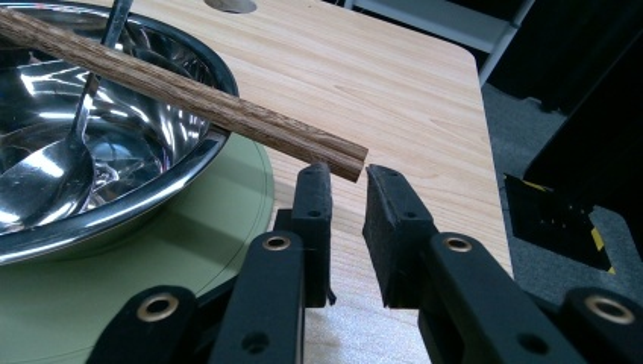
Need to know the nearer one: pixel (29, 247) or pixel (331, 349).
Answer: pixel (29, 247)
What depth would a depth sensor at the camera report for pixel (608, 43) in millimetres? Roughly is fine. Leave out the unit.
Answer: 1475
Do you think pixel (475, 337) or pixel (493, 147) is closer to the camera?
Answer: pixel (475, 337)
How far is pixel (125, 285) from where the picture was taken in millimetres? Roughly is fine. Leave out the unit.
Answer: 117
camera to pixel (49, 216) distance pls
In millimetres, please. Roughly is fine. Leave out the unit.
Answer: 116
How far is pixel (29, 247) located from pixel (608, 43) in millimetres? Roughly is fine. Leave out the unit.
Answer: 2061
